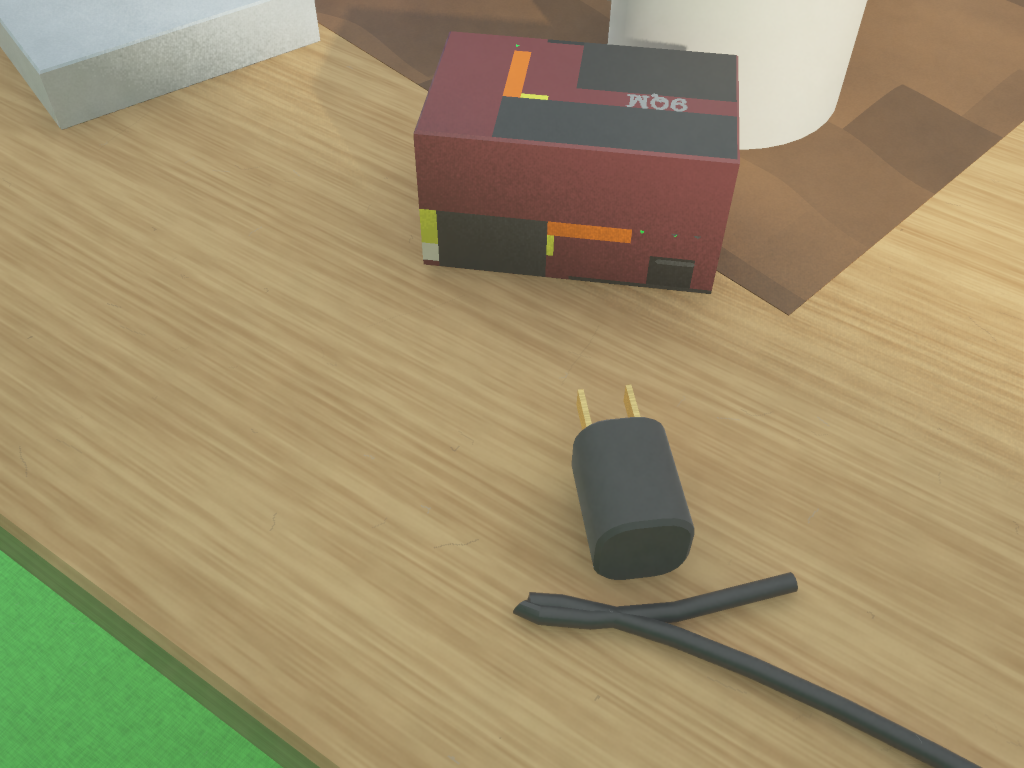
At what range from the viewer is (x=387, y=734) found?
8.40 inches

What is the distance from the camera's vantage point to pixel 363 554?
243 mm

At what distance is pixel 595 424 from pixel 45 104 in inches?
9.87

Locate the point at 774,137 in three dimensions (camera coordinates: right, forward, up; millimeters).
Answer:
(93, 351, 87)

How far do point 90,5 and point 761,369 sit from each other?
0.915 ft

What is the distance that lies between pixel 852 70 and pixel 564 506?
23.7 centimetres

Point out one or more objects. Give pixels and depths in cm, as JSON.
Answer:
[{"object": "box", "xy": [578, 160], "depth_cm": 27.2}]

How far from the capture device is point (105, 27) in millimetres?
358

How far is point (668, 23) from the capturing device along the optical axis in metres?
0.327

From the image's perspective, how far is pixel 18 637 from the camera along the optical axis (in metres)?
1.013

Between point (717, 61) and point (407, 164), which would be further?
point (407, 164)

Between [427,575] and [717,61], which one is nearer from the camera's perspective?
[427,575]

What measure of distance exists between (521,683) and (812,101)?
9.10 inches

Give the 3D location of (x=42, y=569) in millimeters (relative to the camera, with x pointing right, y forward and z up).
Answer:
(-121, 254, -48)

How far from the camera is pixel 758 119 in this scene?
0.343 meters

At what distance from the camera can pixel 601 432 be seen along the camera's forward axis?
0.778 ft

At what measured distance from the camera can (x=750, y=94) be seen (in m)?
0.335

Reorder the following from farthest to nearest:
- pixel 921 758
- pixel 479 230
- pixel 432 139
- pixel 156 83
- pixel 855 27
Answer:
pixel 156 83, pixel 855 27, pixel 479 230, pixel 432 139, pixel 921 758
